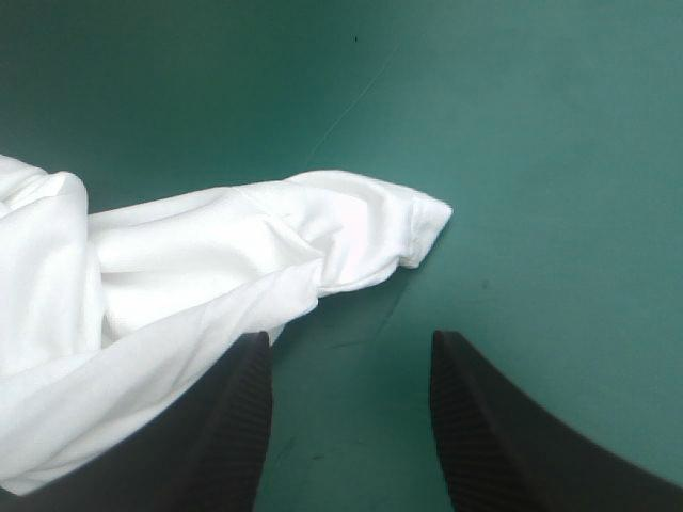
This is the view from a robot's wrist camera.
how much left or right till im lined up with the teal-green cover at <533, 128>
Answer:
89 millimeters to the right.
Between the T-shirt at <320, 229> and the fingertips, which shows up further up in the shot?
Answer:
The T-shirt at <320, 229>.
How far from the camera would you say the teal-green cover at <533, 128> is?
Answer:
250 millimeters.
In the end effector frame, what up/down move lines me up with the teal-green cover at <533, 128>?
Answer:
30 millimeters up.
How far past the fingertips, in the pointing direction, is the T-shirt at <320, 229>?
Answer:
106 millimeters.
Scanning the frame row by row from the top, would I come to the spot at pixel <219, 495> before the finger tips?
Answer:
No.
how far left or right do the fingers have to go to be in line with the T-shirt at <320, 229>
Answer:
10 millimeters to the left.
